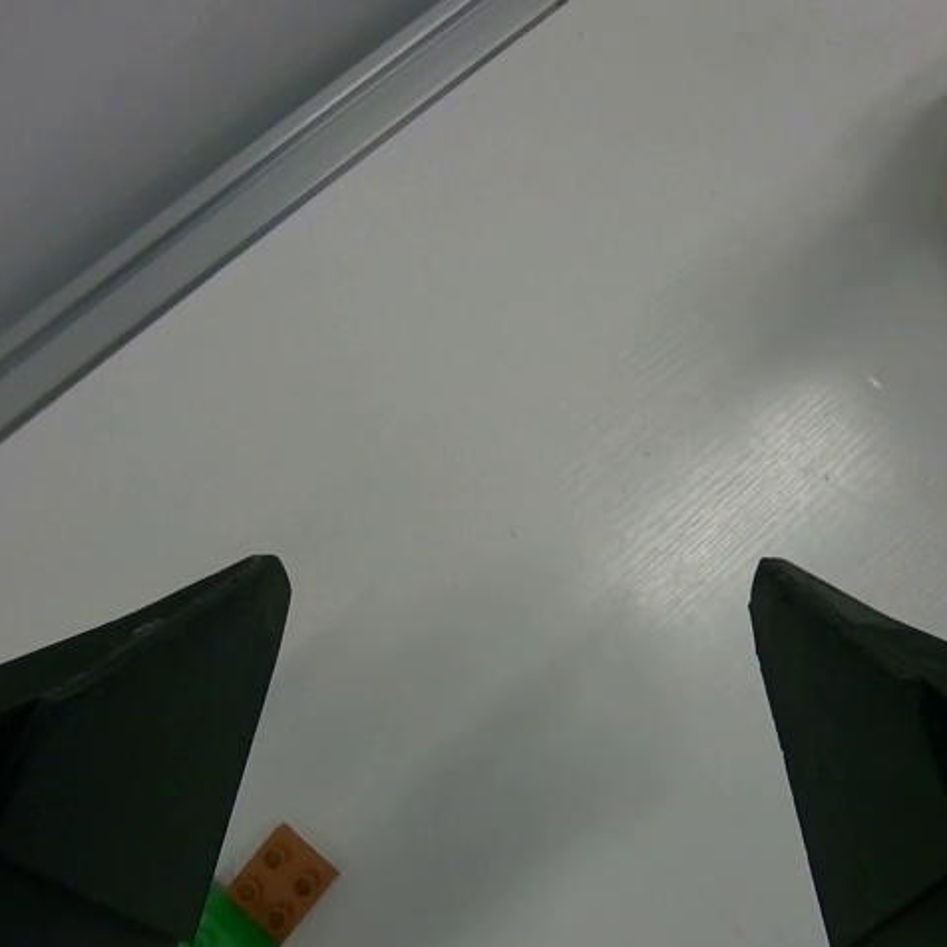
Query: The brown lego at <285, 880> gets reached by a sideways scan starting at the image centre if the scan goes which way, right or left?
Options: right | left
Result: left
Query: If you had to nudge the brown lego at <285, 880> into the gripper's reach, which direction, left or right, in the camera frame would you nudge it?
Options: left | right
Result: right
